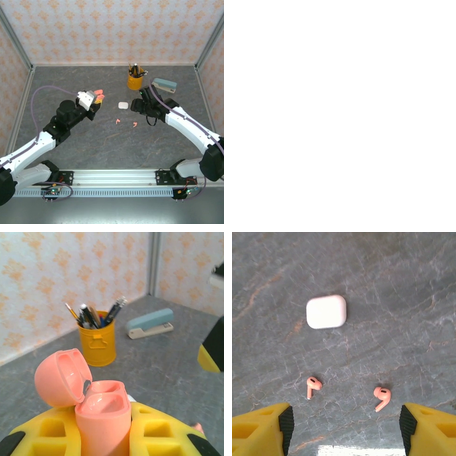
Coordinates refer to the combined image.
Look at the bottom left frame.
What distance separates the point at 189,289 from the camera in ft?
2.467

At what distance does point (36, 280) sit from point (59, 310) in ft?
0.399

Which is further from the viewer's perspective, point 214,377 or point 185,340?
point 185,340

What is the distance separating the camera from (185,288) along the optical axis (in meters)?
0.760

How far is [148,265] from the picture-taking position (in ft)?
2.637

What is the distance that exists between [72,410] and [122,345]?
0.475 meters

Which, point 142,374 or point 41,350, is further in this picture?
point 41,350

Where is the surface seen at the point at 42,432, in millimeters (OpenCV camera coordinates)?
(-26, 33, 66)

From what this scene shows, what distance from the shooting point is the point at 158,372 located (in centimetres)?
45.4

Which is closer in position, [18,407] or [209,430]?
[209,430]

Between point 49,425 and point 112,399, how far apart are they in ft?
0.089

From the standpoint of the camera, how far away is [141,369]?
1.526 ft

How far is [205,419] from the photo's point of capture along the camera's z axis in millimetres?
352

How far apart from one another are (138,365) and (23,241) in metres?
0.428

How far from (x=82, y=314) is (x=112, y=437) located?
1.360ft

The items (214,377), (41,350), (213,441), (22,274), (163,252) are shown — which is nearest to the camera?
(213,441)

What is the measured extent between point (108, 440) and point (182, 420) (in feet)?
1.114

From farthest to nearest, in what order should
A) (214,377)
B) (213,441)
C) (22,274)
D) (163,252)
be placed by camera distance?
1. (163,252)
2. (22,274)
3. (214,377)
4. (213,441)

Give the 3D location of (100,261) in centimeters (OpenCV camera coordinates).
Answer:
(-4.0, -28.7, 63.2)

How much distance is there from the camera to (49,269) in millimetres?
523

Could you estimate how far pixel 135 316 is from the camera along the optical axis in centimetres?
68.0

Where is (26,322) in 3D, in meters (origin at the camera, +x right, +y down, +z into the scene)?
(-0.257, -0.065, 0.538)

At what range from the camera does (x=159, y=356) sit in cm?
50.0
